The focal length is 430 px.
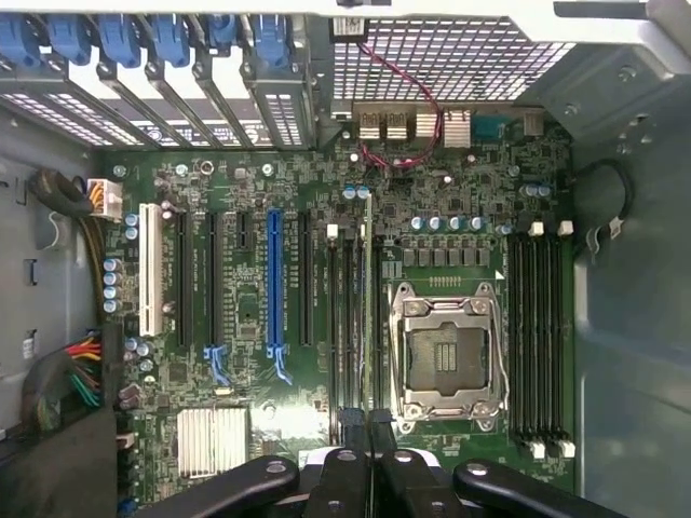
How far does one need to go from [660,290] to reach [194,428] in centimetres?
28.8

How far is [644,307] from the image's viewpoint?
232 mm

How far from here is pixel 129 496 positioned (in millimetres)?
280

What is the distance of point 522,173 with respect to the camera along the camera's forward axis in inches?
11.67

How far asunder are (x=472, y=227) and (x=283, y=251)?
0.13m

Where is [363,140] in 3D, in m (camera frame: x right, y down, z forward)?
(0.013, -0.083, 0.287)

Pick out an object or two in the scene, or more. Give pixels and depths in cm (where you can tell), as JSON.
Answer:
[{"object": "ram", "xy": [367, 301]}, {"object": "empty CPU socket", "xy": [444, 351], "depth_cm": 29.0}]

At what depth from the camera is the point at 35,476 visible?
192 mm

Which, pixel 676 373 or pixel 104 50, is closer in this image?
pixel 104 50

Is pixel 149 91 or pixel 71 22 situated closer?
pixel 71 22

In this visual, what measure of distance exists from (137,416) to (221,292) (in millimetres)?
101

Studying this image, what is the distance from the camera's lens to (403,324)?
288mm

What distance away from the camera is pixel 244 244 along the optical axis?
286 millimetres

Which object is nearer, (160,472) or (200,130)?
(200,130)

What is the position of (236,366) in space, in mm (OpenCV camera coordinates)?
(-73, 69, 287)

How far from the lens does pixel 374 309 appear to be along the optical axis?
289mm

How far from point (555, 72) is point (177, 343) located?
276 mm

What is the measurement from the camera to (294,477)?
8.9 cm
